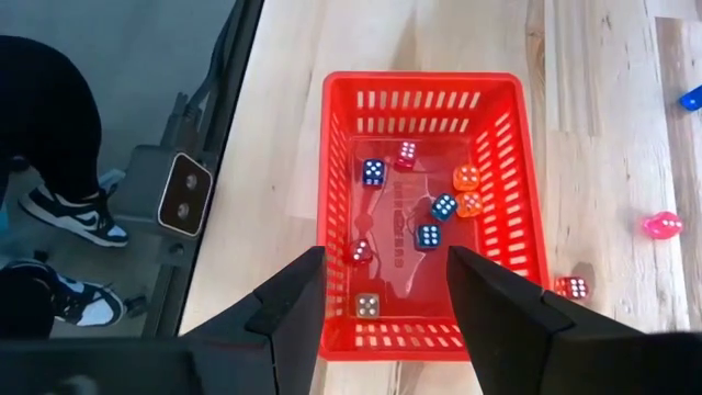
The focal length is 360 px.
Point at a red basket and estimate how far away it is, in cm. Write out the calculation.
Pixel: (505, 81)
Edge pixels: (431, 72), (431, 360)
Span in pixels = 360 - 72 = 288 px
Physical span ≈ 15.3 cm
Distance from the camera = focal length · physical span / span in pixels = 360 · 15.3 / 288 = 19.1 cm
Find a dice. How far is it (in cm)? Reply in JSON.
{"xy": [430, 235], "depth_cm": 22.8}
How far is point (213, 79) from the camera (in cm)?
26.1
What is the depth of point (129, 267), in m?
1.01
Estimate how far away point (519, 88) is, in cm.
20.2
